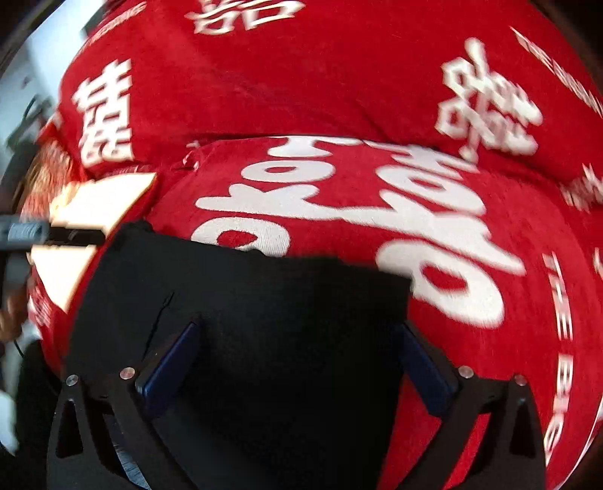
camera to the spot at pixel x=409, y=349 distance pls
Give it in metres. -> 0.090 metres
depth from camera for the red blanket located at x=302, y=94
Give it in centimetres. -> 28.0 centimetres
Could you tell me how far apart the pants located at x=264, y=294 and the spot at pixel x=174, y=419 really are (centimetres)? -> 9.0 centimetres
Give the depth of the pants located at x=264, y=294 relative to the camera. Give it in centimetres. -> 12.2 centimetres
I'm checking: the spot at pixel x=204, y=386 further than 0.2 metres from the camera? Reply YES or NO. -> NO
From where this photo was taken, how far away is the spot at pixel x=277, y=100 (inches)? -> 11.7 inches
